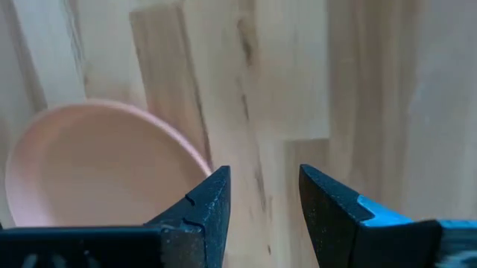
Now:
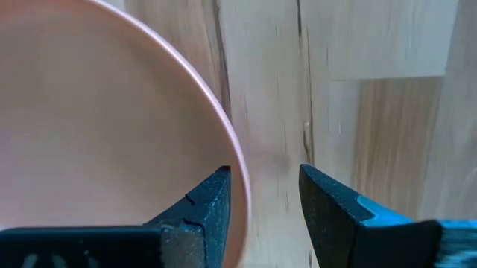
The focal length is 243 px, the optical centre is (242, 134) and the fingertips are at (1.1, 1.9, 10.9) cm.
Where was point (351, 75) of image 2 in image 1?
[279, 138]
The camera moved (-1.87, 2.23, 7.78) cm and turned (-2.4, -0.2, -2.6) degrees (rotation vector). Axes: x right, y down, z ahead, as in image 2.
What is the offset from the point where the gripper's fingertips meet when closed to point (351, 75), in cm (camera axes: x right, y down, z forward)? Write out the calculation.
Same point in image 1: (279, 138)
Lens distortion: small
Without the rotation = (279, 138) rotated by (2.4, 0.2, 2.6) degrees = (280, 130)
Shift in x = 280 - 351 = -71 px
Pixels from centre = 280 - 242 = 38 px
Depth = (focal length * move right - pixels from centre * move ahead) / shift = (243 * (-1.87) - 38 * 7.78) / (-71) = (-454.41 - 295.64) / (-71) = -750.05 / (-71) = 10.6 cm
Right of the camera = (x - centre x) * depth / focal length = (351 - 242) * 10.6 / 243 = 4.8 cm
Down from the camera = (y - centre y) * depth / focal length = (75 - 134) * 10.6 / 243 = -2.6 cm
Offset = (right, down, depth) - fingertips = (4.8, -2.6, 10.6) - (1.1, 1.9, 10.9) = (3.7, -4.5, -0.3) cm
Would the fingertips close on that exact spot? no
